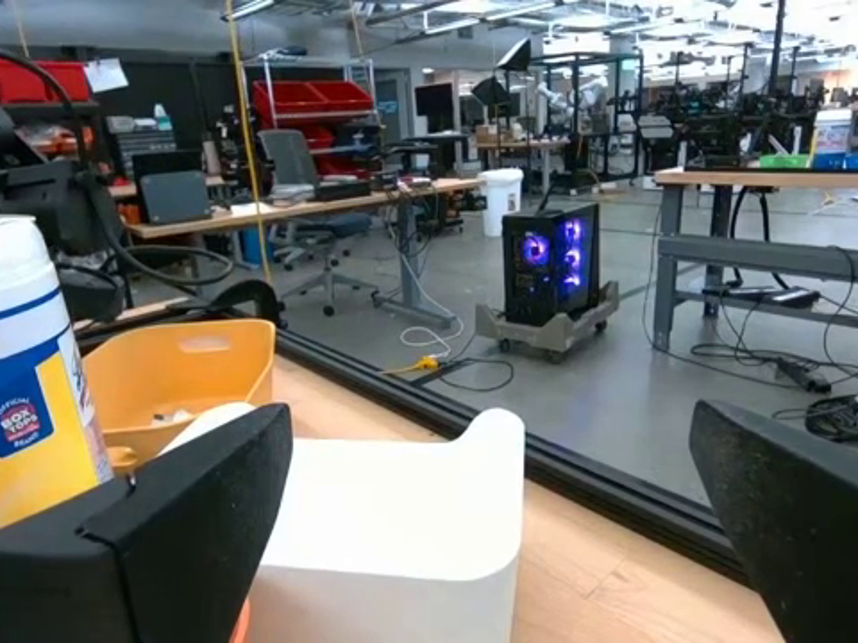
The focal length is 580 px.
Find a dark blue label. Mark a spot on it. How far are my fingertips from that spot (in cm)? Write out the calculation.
Where the fingertips would meet: pixel (488, 422), depth: about 10.9 cm
Dark blue label: pixel (15, 411), depth: about 16.9 cm
Forward = object depth - fingertip depth = 16.9 - 10.9 = 6.0 cm
Right of the fingertips: about -13.3 cm
Down from the fingertips: about 0.7 cm
Total distance = sqrt(forward^2 + right^2 + down^2) = sqrt(6.0^2 + (-13.3)^2 + 0.7^2) = 14.6 cm
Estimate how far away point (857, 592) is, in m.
0.070
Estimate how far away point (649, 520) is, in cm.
35.6
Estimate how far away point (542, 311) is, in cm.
289.6
